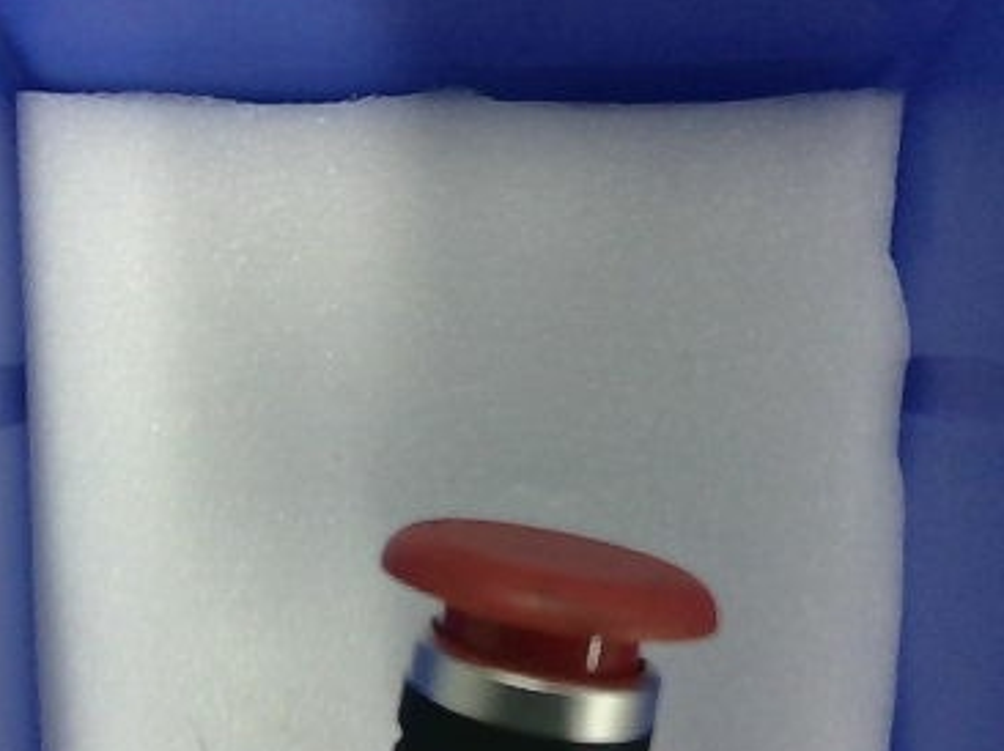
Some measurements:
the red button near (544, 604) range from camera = 0.144 metres
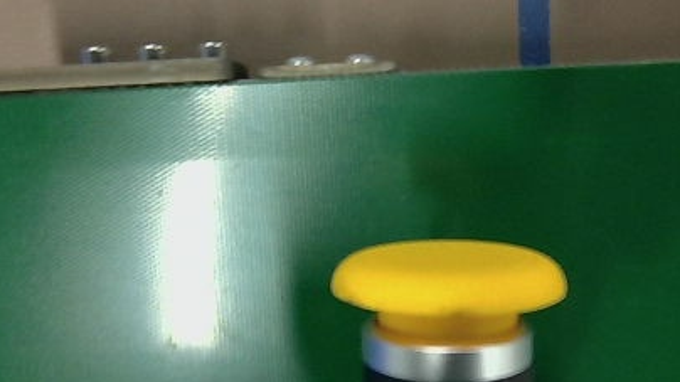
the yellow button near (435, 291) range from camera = 0.138 metres
